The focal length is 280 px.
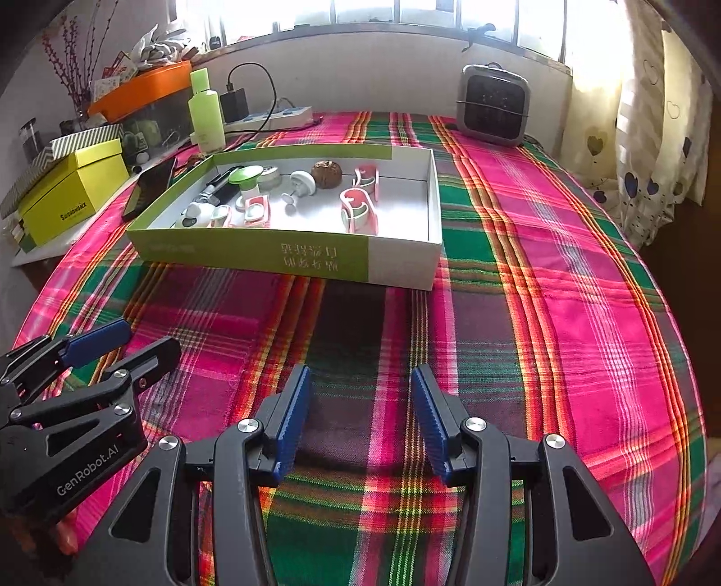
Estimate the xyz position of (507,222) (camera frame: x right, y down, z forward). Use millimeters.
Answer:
(127, -68, 205)

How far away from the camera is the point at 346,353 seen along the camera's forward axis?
0.453 ft

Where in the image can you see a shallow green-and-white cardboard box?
(289, 257)

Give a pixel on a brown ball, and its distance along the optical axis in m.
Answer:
(328, 172), 0.224 m

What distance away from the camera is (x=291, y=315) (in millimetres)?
154

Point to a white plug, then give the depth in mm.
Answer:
(302, 183), 217 mm

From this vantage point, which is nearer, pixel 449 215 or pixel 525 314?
pixel 525 314

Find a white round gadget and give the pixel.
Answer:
(196, 214)

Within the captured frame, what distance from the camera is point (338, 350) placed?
139 millimetres

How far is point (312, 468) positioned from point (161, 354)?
0.098 metres

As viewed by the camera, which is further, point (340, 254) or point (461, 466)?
point (340, 254)

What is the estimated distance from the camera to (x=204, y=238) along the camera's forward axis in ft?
0.518

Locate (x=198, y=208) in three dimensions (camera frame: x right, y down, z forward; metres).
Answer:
(-0.133, -0.079, 0.193)

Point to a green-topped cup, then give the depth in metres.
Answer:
[246,176], 0.208 metres

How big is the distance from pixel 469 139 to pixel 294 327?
0.416 metres

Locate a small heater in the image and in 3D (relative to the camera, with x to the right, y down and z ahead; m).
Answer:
(491, 104), at (0.206, -0.306, 0.310)

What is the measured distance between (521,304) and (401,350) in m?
0.084

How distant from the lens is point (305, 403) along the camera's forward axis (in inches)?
4.05

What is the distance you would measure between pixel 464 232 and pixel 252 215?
158mm

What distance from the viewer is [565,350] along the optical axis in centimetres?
13.0

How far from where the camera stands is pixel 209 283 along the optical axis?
17.3 centimetres

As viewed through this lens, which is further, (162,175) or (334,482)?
(162,175)

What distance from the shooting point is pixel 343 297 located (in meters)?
0.161
